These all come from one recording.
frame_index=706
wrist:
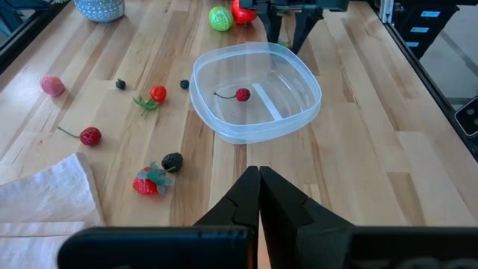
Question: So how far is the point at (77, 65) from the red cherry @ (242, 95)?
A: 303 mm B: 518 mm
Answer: A

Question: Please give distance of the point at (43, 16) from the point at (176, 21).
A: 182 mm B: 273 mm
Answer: B

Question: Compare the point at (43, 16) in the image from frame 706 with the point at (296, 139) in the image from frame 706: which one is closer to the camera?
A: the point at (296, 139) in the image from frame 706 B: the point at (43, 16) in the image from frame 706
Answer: A

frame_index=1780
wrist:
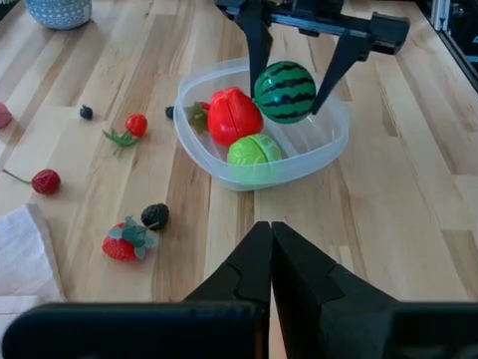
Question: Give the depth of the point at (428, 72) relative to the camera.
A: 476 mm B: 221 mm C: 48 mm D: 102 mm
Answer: A

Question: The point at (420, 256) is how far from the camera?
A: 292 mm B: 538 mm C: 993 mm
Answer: A

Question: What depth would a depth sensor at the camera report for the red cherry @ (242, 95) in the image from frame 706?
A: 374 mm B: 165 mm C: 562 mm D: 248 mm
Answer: A

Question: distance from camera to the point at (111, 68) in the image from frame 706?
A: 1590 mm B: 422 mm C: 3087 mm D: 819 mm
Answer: B

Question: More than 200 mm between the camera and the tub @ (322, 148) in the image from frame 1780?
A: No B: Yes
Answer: B

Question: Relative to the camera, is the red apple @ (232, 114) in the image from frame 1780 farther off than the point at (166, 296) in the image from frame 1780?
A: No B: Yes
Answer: B

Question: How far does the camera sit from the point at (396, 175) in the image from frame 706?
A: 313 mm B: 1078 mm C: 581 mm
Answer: A

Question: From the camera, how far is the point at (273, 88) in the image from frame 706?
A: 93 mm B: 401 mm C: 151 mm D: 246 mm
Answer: B

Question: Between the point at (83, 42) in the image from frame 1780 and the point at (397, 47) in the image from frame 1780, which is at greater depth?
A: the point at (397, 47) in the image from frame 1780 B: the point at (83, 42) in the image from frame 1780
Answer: B

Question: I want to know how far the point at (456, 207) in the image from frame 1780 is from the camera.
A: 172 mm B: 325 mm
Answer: B

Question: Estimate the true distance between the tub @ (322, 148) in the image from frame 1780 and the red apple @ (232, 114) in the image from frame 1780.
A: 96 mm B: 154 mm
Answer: A

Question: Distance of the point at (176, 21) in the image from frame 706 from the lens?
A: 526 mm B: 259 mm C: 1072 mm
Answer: A

